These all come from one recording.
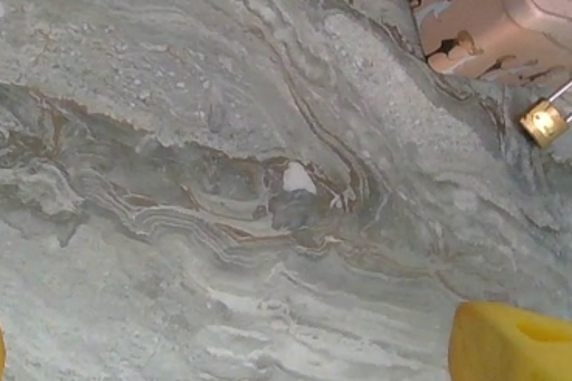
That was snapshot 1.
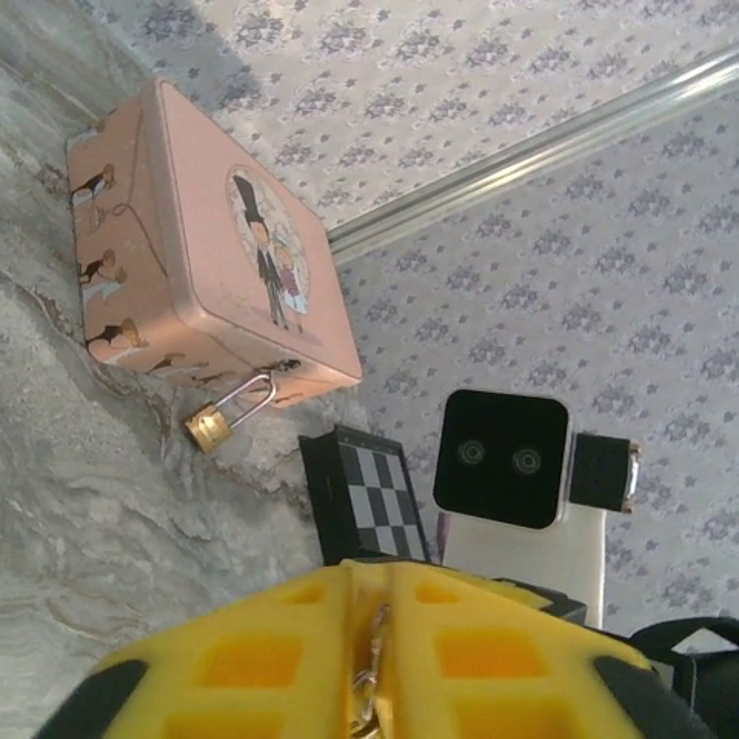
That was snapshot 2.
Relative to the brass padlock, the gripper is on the right.
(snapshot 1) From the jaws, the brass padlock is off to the right as seen in the photo.
